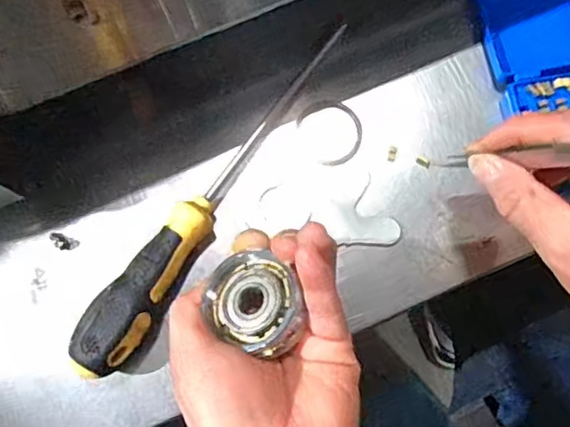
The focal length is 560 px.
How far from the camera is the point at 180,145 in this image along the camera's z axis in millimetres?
373

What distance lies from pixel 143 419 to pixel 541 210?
0.779ft

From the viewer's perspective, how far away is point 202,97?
37.3cm

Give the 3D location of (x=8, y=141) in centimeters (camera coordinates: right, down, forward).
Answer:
(-16.2, -4.2, 33.2)

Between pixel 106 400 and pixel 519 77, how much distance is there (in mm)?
304

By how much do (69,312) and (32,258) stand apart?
39 millimetres

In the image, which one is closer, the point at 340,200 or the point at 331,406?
the point at 331,406

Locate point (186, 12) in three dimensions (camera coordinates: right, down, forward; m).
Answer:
(-0.067, -0.137, 0.385)

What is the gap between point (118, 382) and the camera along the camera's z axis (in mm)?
320

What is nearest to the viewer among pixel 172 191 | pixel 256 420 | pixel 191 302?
pixel 256 420

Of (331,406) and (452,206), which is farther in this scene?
(452,206)

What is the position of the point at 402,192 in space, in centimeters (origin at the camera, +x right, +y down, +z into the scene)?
(7.0, -1.3, 33.8)

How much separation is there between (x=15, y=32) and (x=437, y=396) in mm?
422

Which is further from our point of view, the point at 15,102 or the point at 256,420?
the point at 15,102

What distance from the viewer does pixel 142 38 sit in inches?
14.66

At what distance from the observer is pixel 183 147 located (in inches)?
14.70

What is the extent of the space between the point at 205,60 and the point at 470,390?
13.29 inches

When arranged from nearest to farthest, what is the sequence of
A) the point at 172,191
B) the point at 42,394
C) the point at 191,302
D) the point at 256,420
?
the point at 256,420 → the point at 191,302 → the point at 42,394 → the point at 172,191

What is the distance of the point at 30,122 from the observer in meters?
0.334

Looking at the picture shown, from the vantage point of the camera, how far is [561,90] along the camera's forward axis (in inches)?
12.94

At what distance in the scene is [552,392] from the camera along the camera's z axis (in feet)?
1.403

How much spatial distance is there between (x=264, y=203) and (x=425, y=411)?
0.260 m

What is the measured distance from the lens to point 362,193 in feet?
1.107
